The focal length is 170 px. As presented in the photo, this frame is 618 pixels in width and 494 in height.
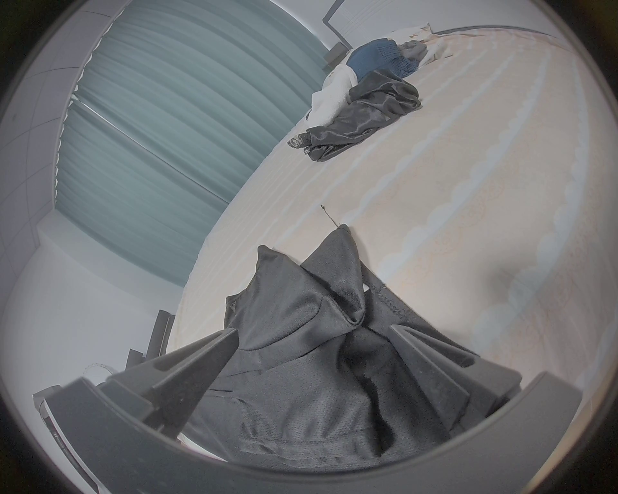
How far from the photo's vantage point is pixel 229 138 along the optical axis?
4.088 ft

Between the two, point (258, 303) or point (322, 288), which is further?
point (258, 303)

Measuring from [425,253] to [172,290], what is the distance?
3.08 metres

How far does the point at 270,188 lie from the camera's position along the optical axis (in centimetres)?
48.9

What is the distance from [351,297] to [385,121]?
0.859 ft

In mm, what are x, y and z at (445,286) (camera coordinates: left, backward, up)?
(-85, -85, -24)

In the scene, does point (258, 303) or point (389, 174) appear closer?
point (389, 174)

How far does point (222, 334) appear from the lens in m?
0.08

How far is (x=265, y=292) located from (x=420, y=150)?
0.838 ft

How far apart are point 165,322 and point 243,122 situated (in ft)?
8.55

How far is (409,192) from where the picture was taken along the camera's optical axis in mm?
135

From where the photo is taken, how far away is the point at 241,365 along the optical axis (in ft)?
0.54

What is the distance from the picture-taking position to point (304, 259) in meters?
0.20

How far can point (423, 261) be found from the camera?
103 mm

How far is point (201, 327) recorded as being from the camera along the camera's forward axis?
0.38 m

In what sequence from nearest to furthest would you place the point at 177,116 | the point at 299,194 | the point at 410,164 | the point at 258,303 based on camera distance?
the point at 410,164 < the point at 258,303 < the point at 299,194 < the point at 177,116

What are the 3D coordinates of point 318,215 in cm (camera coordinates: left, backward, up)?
(-1.3, -22.4, 4.3)

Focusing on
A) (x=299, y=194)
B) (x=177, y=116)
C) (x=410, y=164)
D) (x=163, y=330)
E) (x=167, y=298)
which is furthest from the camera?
(x=167, y=298)

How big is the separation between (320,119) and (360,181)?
0.654ft

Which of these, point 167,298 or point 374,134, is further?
point 167,298

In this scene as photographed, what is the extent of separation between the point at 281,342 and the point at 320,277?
0.224ft

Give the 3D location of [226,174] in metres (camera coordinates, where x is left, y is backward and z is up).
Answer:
(0.791, -1.431, 0.702)

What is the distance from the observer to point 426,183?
0.413ft
